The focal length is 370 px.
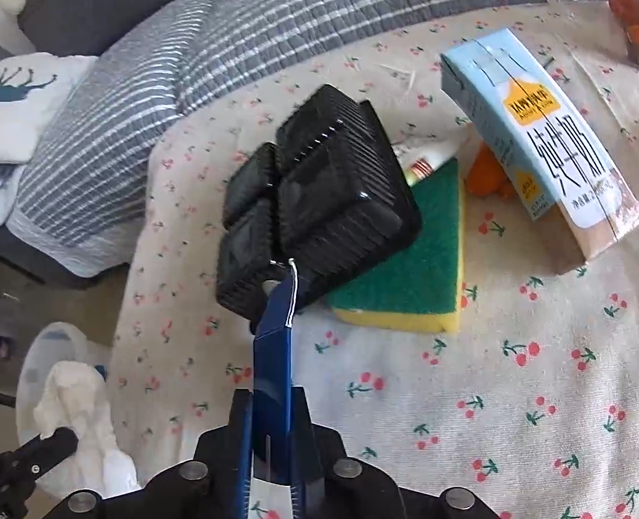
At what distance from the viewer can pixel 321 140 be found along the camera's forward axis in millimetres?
173

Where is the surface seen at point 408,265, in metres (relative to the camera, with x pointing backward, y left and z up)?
(-0.161, -0.040, -0.002)

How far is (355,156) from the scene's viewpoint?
0.498 ft

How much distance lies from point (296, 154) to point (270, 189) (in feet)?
0.082

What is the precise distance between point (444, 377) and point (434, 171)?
10.1 cm

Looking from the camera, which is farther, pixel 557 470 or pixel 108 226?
pixel 108 226

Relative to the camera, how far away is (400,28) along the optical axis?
0.995 feet

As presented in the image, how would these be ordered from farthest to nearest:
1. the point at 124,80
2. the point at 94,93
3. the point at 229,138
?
the point at 94,93 → the point at 124,80 → the point at 229,138

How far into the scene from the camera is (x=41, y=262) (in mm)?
766

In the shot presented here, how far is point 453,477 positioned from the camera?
0.134 m

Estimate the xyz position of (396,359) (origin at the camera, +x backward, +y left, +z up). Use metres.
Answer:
(-0.173, -0.039, -0.048)

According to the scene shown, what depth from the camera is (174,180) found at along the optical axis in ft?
1.123

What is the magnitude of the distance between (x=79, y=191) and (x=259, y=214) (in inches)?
19.64

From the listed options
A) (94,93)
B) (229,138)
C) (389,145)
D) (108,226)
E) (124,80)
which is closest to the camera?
(389,145)

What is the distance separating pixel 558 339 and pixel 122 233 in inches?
26.94

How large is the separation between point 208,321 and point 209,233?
76 millimetres

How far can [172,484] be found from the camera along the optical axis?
64mm

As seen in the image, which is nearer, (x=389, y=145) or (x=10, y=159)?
(x=389, y=145)

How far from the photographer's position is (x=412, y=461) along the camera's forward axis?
5.70 inches

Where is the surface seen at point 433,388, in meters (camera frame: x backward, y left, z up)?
(-0.158, -0.055, -0.058)

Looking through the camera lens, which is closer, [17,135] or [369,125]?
[369,125]

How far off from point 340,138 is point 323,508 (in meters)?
0.145

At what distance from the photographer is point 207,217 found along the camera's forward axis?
28.6 centimetres
